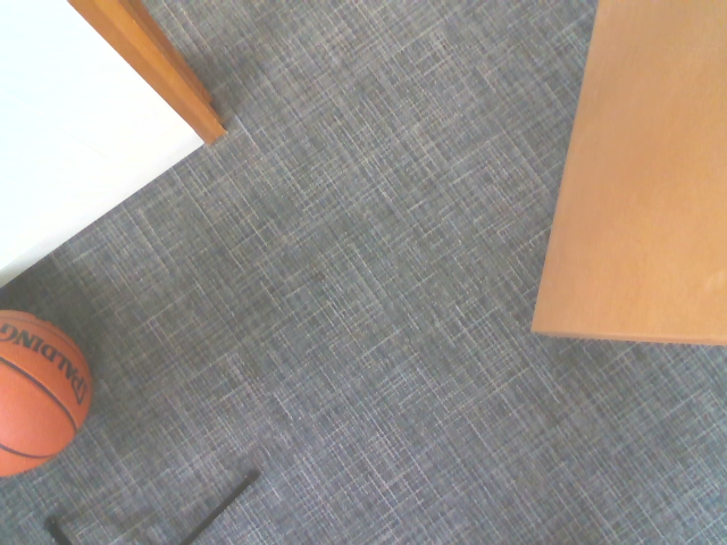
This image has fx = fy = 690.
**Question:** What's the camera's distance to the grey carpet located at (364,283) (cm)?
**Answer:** The camera is separated from the grey carpet located at (364,283) by 107.9 cm.

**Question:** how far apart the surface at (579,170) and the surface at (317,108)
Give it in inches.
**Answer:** From the surface at (579,170) to the surface at (317,108) it is 16.3 in.

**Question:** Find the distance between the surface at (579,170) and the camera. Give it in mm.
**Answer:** Along the camera's viewing axis, the surface at (579,170) is 956 mm out.

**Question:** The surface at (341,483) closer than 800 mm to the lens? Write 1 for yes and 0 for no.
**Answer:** 0

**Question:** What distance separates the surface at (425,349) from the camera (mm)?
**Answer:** Measured from the camera, the surface at (425,349) is 1071 mm away.

